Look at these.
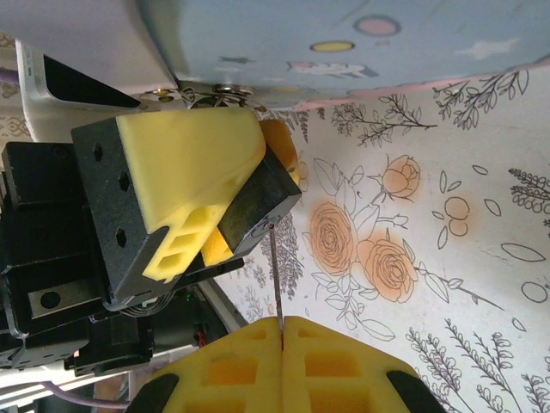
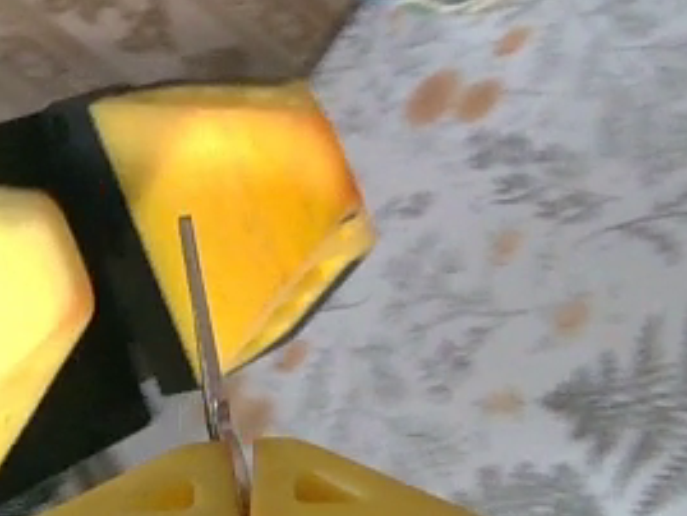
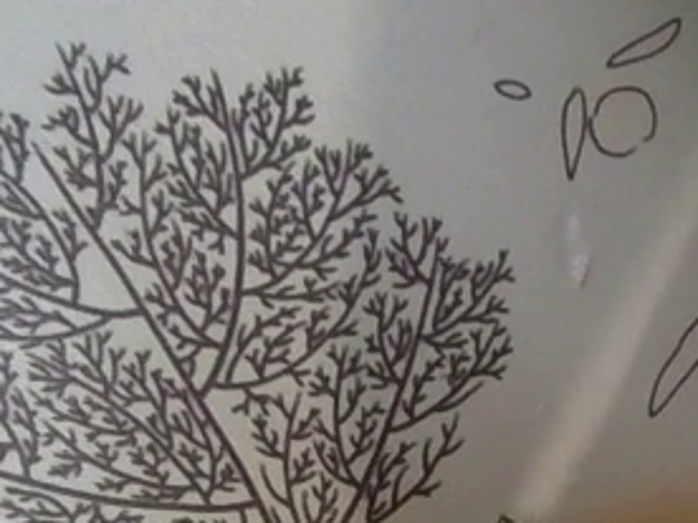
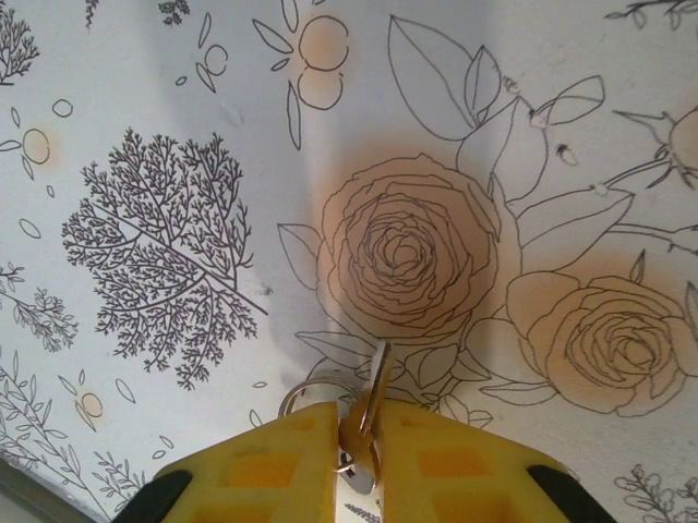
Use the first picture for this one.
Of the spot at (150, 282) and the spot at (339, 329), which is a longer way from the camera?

spot at (339, 329)

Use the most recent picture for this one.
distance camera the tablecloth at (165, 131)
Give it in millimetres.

97

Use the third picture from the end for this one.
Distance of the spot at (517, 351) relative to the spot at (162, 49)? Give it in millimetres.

402

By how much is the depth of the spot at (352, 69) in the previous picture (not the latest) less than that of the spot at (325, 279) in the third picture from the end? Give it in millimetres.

81

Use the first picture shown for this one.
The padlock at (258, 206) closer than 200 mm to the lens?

Yes

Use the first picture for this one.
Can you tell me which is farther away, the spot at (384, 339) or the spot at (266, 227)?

spot at (384, 339)

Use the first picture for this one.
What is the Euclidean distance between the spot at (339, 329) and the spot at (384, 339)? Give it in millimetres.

34

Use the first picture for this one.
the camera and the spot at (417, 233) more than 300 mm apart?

No

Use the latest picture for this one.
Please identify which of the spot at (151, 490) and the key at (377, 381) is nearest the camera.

spot at (151, 490)

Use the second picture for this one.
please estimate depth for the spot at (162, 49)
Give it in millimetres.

713

